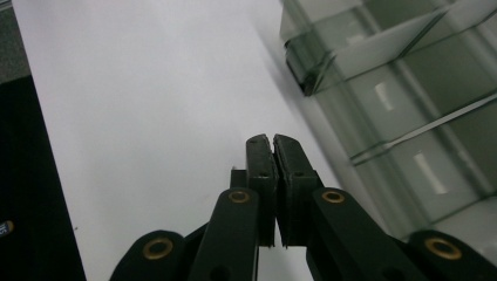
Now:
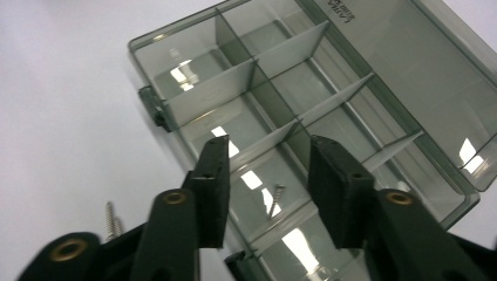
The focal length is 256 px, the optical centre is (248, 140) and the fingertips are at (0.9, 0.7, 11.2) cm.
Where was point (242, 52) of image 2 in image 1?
[422, 2]
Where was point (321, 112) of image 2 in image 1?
out of view
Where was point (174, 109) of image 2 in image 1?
[341, 62]
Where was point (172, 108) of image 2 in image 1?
[339, 61]
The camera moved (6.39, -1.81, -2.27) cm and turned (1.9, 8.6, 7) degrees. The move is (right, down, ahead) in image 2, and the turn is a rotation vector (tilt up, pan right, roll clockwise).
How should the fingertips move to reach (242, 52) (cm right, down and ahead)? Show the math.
In image 1: (422, 2)
Lens distortion: small
With the camera's turn undone = (422, 2) rotated by (-1.9, -8.6, -7) degrees = (353, 7)
Shift in x = 353 − 242 = 111 px
Pixels from centre = 353 − 248 = 105 px
Depth = (focal length × move right − pixels from centre × move ahead) ÷ shift = (256 × 6.39 − 105 × (-2.27)) ÷ 111 = (1635.84 − (-238.35)) ÷ 111 = 1874.19 ÷ 111 = 16.9 cm
Right of the camera = (x − centre x) × depth ÷ focal length = (242 − 248) × 16.9 ÷ 256 = -0.4 cm
Down from the camera = (y − centre y) × depth ÷ focal length = (52 − 140) × 16.9 ÷ 256 = -5.8 cm
Offset = (right, down, depth) − fingertips = (-0.4, -5.8, 16.9) − (0.9, 0.7, 11.2) = (-1.3, -6.5, 5.7) cm
Would the fingertips close on that exact spot? no
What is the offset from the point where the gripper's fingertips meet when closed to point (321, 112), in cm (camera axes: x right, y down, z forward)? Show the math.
In image 1: out of view, so can't triangulate
Depth ≈ 17.9 cm
Right of the camera = (x − centre x) × depth ÷ focal length = (321 − 248) × 17.9 ÷ 256 = 5.1 cm
Down from the camera = (y − centre y) × depth ÷ focal length = (112 − 140) × 17.9 ÷ 256 = -2.0 cm
Offset = (right, down, depth) − fingertips = (5.1, -2.0, 17.9) − (0.9, 0.7, 11.2) = (4.2, -2.7, 6.7) cm
Would the fingertips close on that exact spot? no
